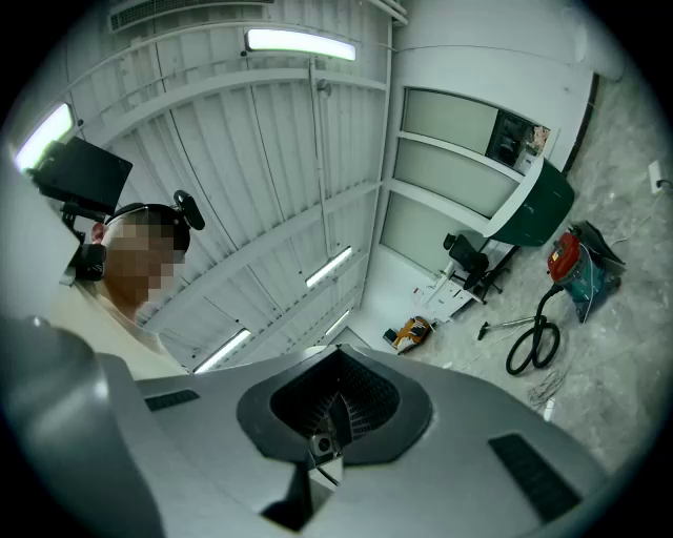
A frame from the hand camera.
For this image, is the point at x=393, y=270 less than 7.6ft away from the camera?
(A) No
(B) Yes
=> A
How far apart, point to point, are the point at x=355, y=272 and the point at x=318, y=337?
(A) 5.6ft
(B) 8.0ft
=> B
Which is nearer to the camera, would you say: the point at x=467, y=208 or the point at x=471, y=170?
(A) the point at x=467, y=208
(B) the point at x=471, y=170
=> B
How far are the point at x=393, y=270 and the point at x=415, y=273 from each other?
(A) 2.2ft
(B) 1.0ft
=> A
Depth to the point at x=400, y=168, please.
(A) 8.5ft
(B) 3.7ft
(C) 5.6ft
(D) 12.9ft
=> A
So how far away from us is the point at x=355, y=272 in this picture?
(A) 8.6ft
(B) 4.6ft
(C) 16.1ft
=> C
